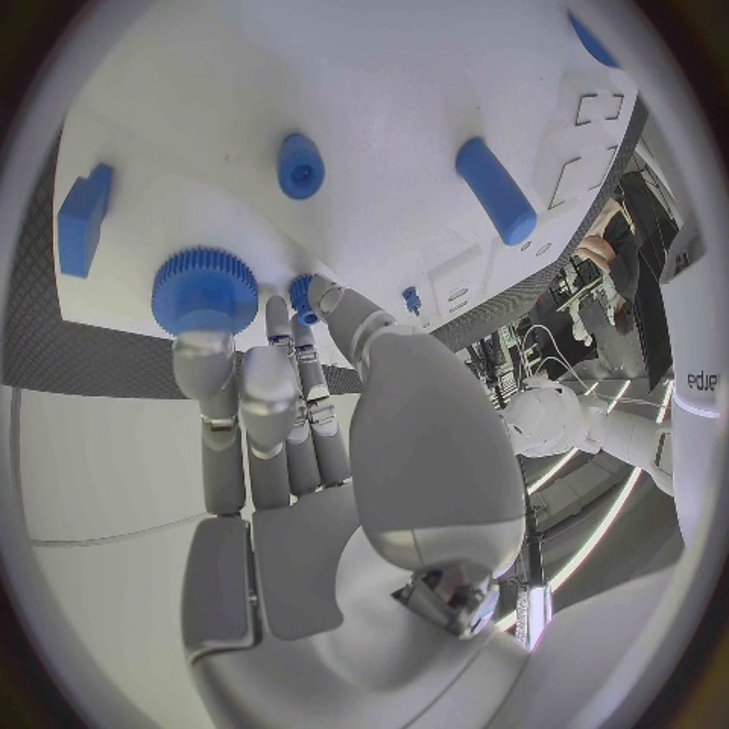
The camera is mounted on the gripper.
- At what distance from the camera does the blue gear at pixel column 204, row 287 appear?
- It's roughly 3.2 in from the lens.
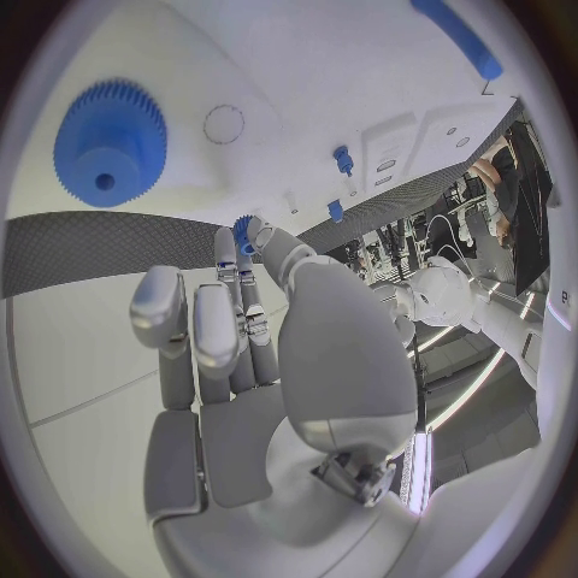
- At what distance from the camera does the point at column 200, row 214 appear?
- It's roughly 5.7 in from the lens.
